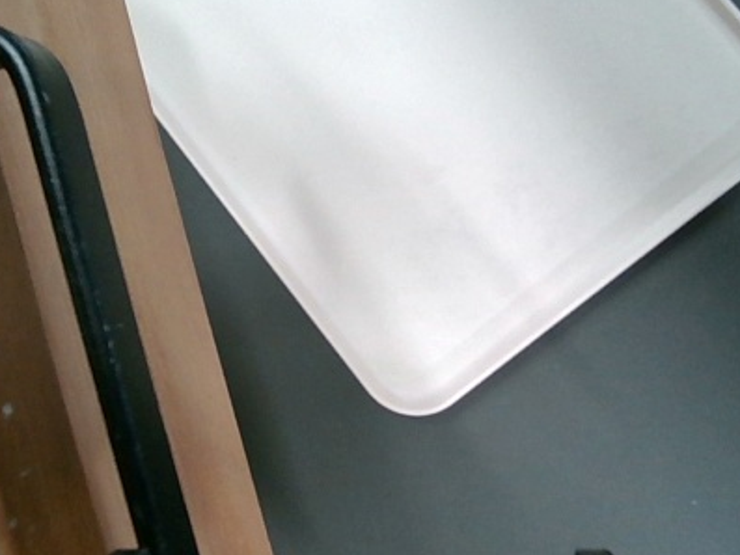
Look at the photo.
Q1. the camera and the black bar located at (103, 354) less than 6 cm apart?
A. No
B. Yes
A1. A

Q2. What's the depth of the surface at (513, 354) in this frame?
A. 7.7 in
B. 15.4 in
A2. B

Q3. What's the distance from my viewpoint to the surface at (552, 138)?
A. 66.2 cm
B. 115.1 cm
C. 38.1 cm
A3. C

